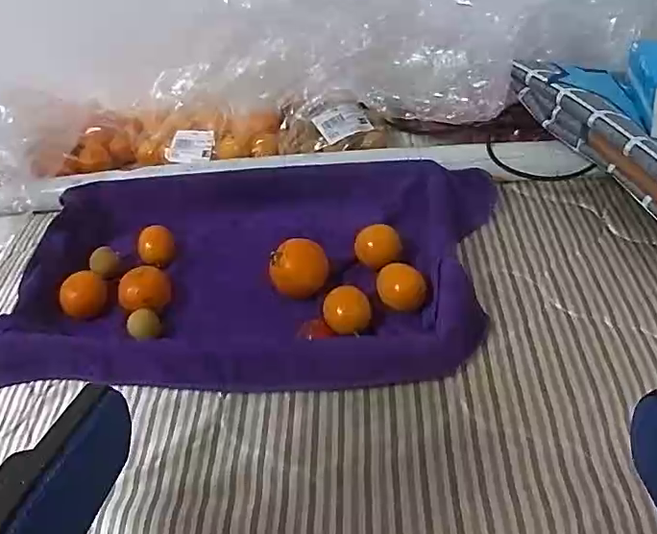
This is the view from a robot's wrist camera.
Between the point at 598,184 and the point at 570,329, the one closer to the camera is the point at 570,329.
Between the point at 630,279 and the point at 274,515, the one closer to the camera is the point at 274,515.
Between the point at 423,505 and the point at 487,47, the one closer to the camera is the point at 423,505.
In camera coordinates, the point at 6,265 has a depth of 532 mm.
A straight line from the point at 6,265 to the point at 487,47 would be 528 mm long.
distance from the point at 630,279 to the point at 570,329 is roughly 73 mm
